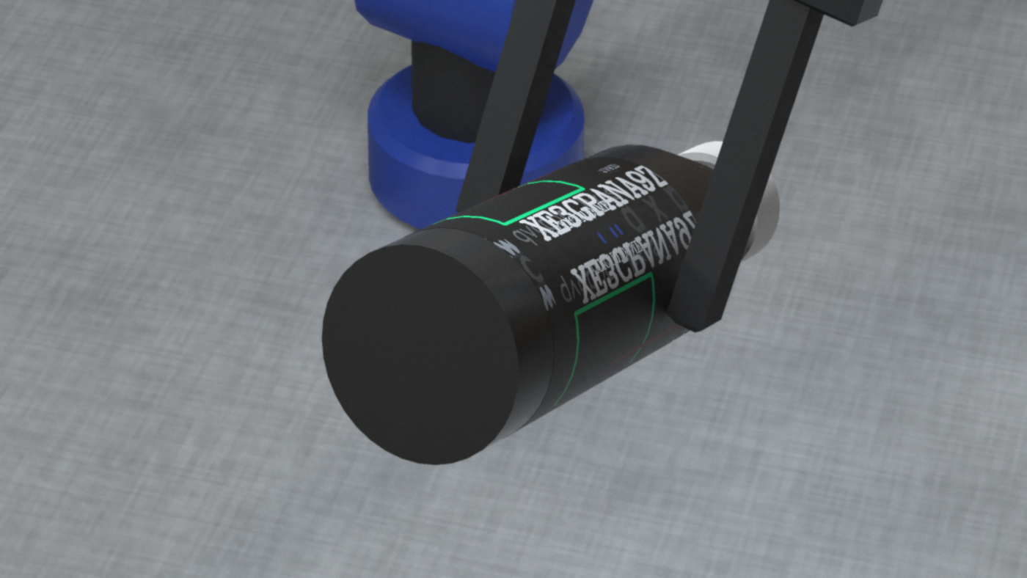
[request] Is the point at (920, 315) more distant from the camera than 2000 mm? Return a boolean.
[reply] false
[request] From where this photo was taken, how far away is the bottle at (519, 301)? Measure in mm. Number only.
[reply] 630
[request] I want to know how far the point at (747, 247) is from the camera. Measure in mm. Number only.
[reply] 745
